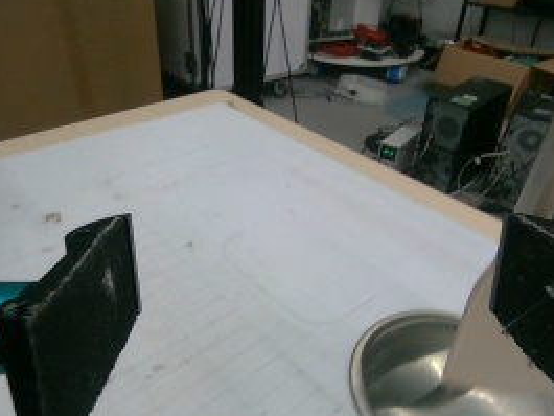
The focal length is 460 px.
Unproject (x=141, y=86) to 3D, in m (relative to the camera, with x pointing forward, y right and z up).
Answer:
(2.049, -0.613, 0.546)

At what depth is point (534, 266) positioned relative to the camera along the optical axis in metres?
0.089

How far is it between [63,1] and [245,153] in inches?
60.04

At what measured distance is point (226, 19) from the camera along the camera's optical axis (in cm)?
155.1

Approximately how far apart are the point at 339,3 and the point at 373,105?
0.881 m

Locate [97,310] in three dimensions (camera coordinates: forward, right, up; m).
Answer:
(0.079, -0.032, -0.018)

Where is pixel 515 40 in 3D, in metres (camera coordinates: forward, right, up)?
(2.895, 1.493, 1.049)

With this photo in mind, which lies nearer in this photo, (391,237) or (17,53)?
(391,237)

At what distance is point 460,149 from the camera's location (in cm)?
169.2

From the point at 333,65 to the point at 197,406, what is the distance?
9.566ft

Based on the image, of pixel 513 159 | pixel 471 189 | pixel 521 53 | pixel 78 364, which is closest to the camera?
pixel 78 364

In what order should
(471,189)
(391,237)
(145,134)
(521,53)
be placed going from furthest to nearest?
(521,53)
(471,189)
(145,134)
(391,237)

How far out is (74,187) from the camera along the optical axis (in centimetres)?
53.1

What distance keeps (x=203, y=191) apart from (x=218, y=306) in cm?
18.7

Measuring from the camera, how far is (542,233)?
0.087 metres

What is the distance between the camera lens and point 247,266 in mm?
424

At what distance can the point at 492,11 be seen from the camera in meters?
2.912

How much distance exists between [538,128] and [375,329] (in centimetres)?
151.8

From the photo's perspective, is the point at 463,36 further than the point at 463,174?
Yes

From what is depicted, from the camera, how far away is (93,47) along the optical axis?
1852mm

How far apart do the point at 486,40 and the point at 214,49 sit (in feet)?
6.346

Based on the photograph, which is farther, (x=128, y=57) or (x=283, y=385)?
(x=128, y=57)

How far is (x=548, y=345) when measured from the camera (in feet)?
0.279
